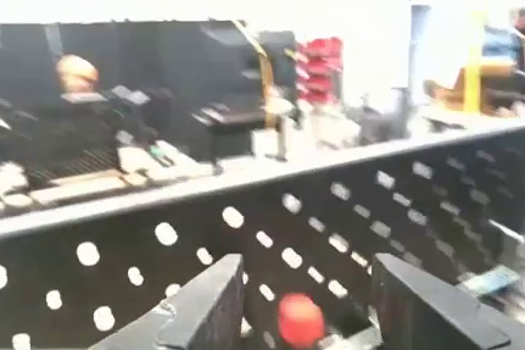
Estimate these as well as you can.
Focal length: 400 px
Operator: Taking x to grow rightward, would the offset dx = x_centre - x_object for the black perforated peg board at (52,275) be positive or negative?
A: positive
B: negative
Robot: A: positive
Operator: Compared with the right side of the image, does the left side show more or less of the black perforated peg board at (52,275)?
A: less
B: more
Robot: B: more
